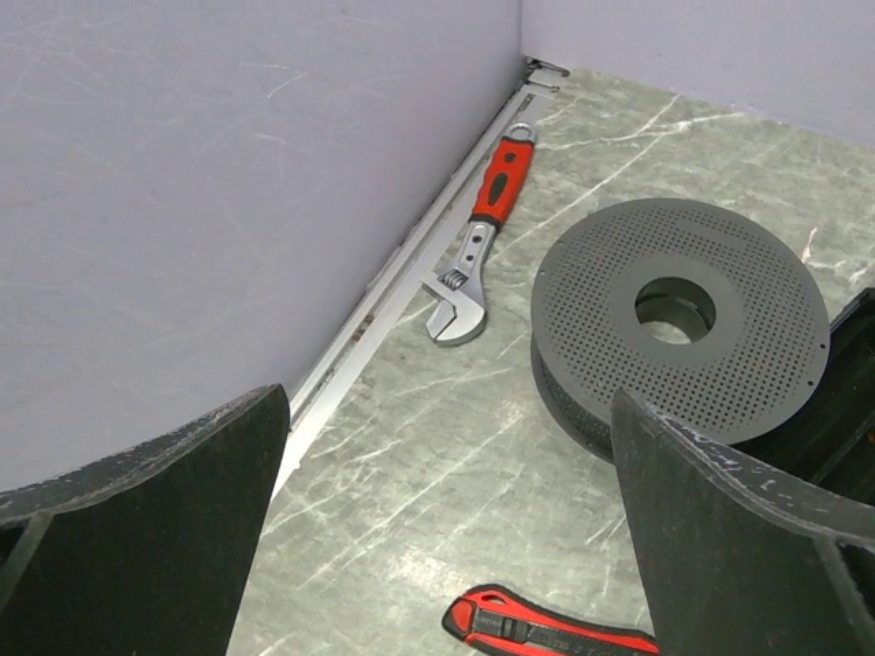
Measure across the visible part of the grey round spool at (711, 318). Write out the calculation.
Physical size ≈ 20.0 cm
Edge pixels: (532, 340), (824, 305)
Apparent size = √((824 - 532)² + (340 - 305)²) = 294 px
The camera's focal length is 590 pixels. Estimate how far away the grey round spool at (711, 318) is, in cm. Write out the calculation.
Distance from the camera = focal length · physical size / apparent size = 590 · 20.0 / 294 = 40.1 cm
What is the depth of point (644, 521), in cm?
12.1
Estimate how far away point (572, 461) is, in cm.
42.7
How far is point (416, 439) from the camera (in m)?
0.45
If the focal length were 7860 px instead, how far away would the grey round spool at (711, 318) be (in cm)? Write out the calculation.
Distance from the camera = focal length · physical size / apparent size = 7860 · 20.0 / 294 = 534.7 cm
